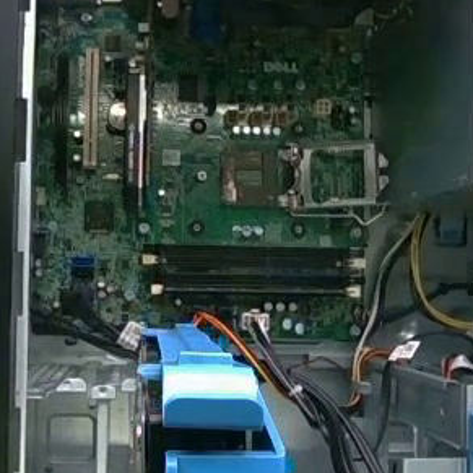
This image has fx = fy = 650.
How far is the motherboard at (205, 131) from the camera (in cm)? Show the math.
Physical size ≈ 21.1 cm
Edge pixels: (193, 313), (213, 26)
Size in the image = √((213 - 193)² + (313 - 26)²) = 288 px
Distance = focal length × physical size / size in the image = 650 × 21.1 / 288 = 47.6 cm
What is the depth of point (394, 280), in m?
0.48
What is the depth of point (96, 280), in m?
0.47
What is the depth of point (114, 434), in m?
0.48
